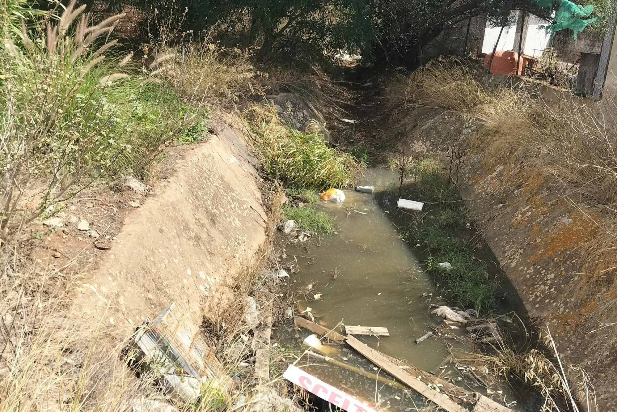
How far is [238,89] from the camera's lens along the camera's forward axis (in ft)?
25.3

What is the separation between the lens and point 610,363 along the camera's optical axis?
350cm

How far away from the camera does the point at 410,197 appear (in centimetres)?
695

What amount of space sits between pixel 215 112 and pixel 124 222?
3.23 m

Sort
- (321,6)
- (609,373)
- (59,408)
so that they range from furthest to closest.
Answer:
(321,6)
(609,373)
(59,408)

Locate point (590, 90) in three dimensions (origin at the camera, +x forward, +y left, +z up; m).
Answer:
(7.16, -4.27, 1.75)

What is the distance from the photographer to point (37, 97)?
2.83 metres

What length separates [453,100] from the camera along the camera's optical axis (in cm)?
840

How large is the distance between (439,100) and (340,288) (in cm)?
514

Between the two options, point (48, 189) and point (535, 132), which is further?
point (535, 132)

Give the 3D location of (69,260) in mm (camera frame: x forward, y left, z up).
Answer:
(3068, 1547, -352)

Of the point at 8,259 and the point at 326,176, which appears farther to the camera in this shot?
the point at 326,176

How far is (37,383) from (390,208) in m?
5.37

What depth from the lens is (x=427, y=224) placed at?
616cm

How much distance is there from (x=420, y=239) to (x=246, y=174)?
7.71 ft

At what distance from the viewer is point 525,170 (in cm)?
598

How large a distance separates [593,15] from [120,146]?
27.2 ft

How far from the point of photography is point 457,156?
289 inches

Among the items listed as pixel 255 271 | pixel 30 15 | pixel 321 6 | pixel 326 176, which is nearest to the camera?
pixel 255 271

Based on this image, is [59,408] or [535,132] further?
[535,132]

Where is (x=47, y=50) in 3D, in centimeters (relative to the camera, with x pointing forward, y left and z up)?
(481, 266, 158)

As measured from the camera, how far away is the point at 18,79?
371cm

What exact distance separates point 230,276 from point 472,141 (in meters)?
4.77
